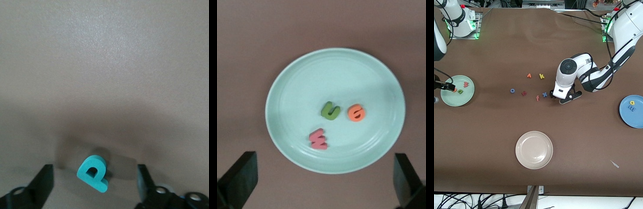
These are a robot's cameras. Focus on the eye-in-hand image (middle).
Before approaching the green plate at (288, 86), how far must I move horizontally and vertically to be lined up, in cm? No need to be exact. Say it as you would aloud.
six centimetres left, then two centimetres up

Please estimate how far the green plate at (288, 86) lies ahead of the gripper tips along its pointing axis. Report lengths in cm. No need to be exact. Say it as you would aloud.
seventeen centimetres

